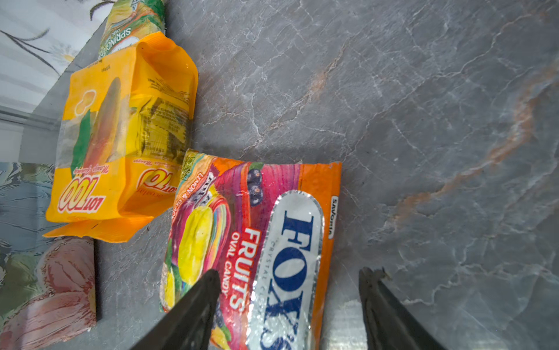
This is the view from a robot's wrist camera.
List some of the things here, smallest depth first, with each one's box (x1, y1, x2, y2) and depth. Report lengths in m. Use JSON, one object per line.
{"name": "Foxs fruits candy bag", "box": [160, 151, 342, 350], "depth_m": 0.116}
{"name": "yellow Lotto snack package", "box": [45, 32, 198, 242], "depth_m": 0.161}
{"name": "green yellow snack packet", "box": [99, 0, 165, 58], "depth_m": 0.247}

